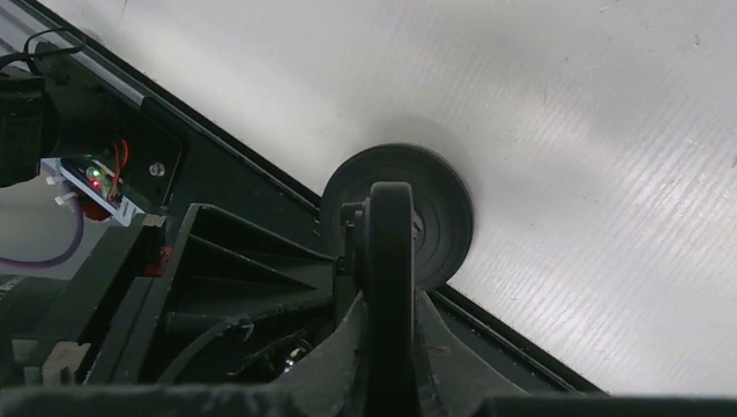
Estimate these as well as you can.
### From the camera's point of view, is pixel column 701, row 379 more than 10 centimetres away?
Yes

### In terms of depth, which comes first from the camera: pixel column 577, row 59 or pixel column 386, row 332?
Pixel column 386, row 332

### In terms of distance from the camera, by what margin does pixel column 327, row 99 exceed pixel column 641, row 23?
9.5 centimetres

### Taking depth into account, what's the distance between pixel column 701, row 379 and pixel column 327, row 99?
32.6 centimetres

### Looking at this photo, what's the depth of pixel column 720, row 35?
27.6 centimetres

